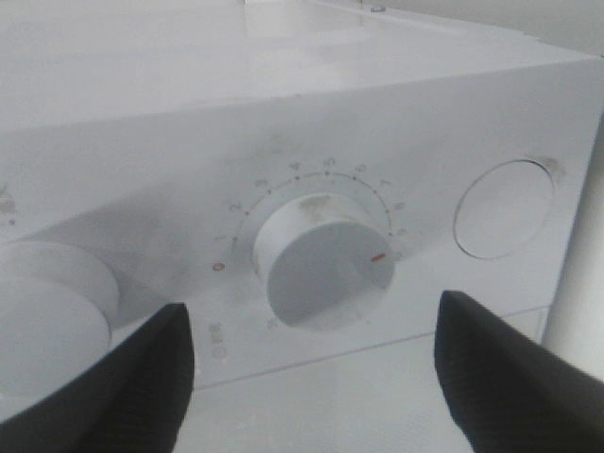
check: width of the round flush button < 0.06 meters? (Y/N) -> Y
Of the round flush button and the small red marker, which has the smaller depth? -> small red marker
